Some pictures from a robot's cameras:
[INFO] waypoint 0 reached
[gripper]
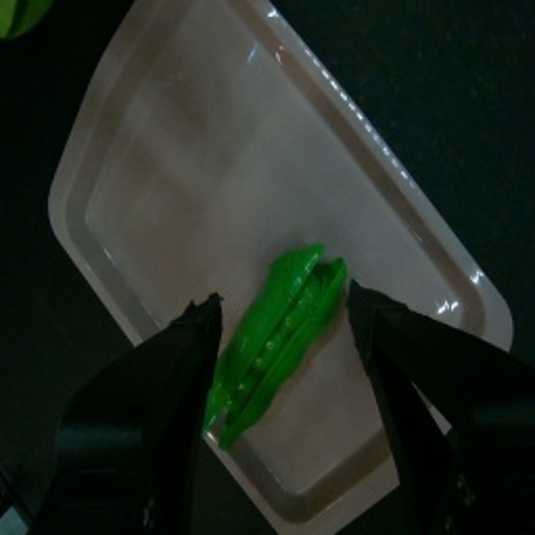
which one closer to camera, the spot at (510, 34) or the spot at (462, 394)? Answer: the spot at (462, 394)
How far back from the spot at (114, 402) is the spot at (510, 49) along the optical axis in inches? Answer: 2.5 inches
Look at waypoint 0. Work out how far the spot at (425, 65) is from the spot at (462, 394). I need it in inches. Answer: 4.7 inches
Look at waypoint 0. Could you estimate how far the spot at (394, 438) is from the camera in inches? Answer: 4.3 inches
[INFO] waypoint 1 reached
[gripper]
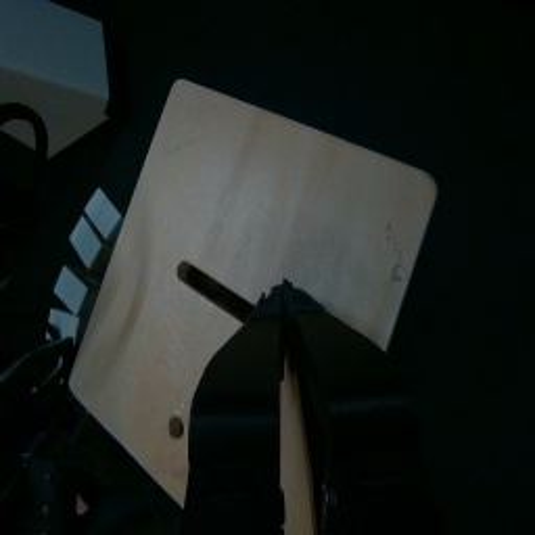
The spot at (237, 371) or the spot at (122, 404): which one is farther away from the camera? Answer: the spot at (122, 404)
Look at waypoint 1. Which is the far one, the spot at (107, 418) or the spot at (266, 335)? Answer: the spot at (107, 418)
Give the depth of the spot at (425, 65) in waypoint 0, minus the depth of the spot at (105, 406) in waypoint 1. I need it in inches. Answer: -2.2 inches
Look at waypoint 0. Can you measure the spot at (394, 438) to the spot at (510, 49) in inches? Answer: 5.2 inches
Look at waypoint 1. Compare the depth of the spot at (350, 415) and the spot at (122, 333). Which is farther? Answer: the spot at (122, 333)
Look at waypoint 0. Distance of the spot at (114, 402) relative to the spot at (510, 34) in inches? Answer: 7.1 inches
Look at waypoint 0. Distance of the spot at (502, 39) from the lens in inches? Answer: 5.5 inches
